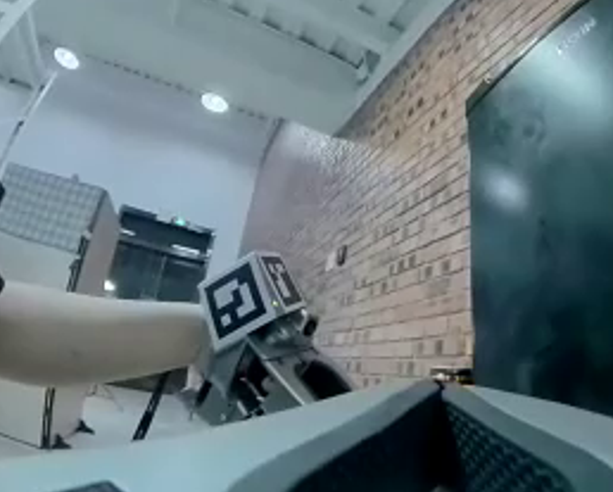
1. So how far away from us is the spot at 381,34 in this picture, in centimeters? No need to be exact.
Maybe 198 cm.
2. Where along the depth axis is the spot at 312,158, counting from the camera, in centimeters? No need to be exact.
301 cm from the camera.
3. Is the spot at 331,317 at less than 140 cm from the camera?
no
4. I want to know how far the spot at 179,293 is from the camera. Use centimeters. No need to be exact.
604 cm, roughly.
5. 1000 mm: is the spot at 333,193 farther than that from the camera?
yes
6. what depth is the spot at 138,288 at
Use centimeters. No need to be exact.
Close to 596 cm.
